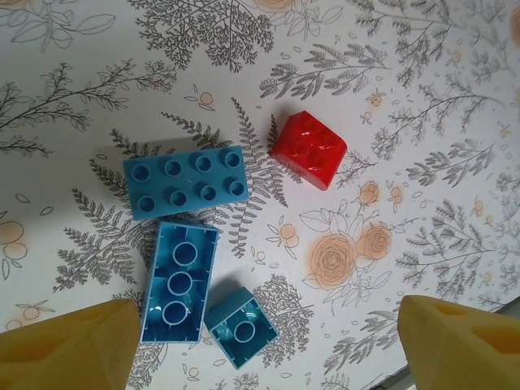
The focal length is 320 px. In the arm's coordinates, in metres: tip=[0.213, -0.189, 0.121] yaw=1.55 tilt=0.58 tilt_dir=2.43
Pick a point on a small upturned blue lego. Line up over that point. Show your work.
Small upturned blue lego: pixel (241, 327)
Spot straight below the gripper: (206, 257)
Error right in the picture ≈ 0.022 m
Error up in the picture ≈ -0.045 m
Picture right, in the arm's axes = (cos(yaw), sin(yaw)) = (cos(1.55), sin(1.55)) = (0.021, 1.000)
Picture up, in the arm's axes = (-sin(yaw), cos(yaw)) = (-1.000, 0.021)
Move = error right × picture right + error up × picture up = 0.022 × (0.021, 1.000) + (-0.045) × (-1.000, 0.021) = (0.045, 0.021) m
Goal = tip + move = (0.213, -0.189) + (0.045, 0.021) = (0.258, -0.168) m
Length of the move = √(0.045² + 0.021²) = 0.050 m
Lined up already (within 0.02 m)? 0.050 ≥ 0.02, so no
